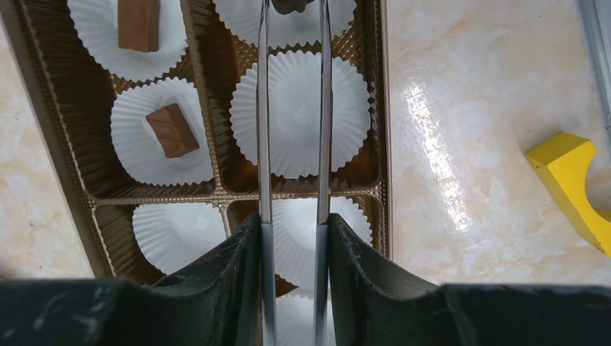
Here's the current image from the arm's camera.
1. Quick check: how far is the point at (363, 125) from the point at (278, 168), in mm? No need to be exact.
Roughly 60 mm.
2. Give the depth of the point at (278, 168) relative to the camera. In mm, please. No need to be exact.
Roughly 201 mm.
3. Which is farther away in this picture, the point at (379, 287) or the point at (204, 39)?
The point at (204, 39).
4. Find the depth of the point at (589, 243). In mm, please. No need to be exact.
Roughly 212 mm.
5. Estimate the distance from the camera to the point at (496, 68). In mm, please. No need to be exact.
Roughly 188 mm.
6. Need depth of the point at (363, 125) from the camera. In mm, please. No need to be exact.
Roughly 186 mm.
